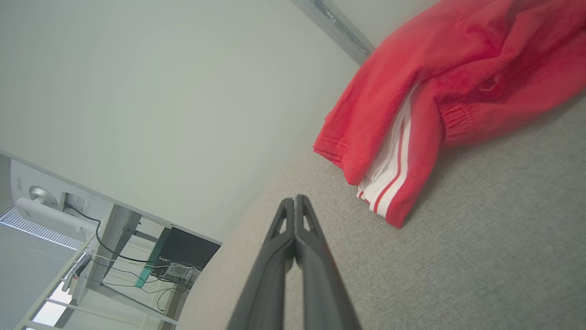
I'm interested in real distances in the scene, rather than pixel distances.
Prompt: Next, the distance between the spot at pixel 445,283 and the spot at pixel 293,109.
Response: 70.9 cm

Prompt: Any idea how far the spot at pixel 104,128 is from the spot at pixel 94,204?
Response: 48.0 cm

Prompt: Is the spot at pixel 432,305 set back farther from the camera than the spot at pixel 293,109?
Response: no

